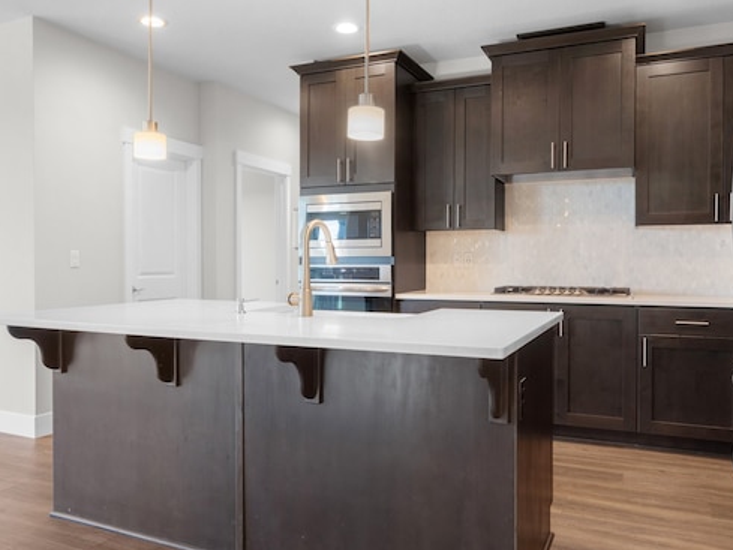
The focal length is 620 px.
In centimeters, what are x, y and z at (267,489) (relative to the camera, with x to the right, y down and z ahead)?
(-36, 79, 229)

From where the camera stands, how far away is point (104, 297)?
452 centimetres

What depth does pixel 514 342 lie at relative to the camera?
1692mm

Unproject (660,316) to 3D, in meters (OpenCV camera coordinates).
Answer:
(1.77, 0.25, 3.67)

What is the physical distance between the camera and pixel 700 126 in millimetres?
3810

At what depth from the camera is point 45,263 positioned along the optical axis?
4.09m

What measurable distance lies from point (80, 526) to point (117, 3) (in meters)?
2.94

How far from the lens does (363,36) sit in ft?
14.0

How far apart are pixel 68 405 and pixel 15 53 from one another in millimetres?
2614

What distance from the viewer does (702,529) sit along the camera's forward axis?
2589mm

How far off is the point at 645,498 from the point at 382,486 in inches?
62.4

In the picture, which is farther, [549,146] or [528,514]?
[549,146]

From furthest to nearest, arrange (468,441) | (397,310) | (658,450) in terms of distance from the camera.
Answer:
(397,310)
(658,450)
(468,441)

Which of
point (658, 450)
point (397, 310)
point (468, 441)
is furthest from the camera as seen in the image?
point (397, 310)

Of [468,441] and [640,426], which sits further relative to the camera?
[640,426]

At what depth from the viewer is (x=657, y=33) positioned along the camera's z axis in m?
4.15

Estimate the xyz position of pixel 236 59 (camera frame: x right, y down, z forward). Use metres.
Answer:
(-1.01, -1.67, 4.79)

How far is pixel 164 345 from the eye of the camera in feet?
7.96

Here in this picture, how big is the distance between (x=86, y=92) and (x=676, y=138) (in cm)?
399

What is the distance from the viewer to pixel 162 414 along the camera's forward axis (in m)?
2.50

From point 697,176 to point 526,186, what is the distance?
1.15 meters

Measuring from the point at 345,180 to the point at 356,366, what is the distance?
261 cm

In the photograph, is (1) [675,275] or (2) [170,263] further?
(2) [170,263]
